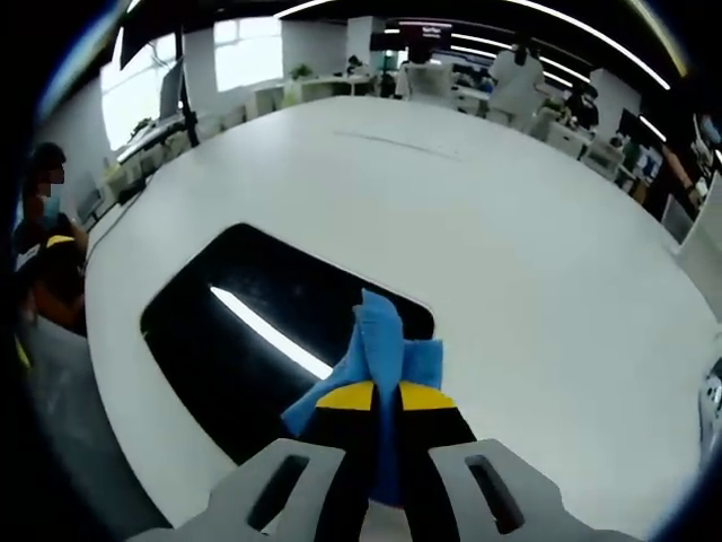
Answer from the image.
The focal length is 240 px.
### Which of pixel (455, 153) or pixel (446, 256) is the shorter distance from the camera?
It's pixel (446, 256).

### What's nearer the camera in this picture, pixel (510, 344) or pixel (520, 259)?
I'd say pixel (510, 344).

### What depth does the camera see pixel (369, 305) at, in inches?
Approximately 5.3 inches.

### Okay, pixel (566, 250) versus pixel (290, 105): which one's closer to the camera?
I'd say pixel (566, 250).

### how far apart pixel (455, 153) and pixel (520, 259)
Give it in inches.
Just about 11.3 inches.

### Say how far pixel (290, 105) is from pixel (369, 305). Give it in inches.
They're about 165.5 inches apart.

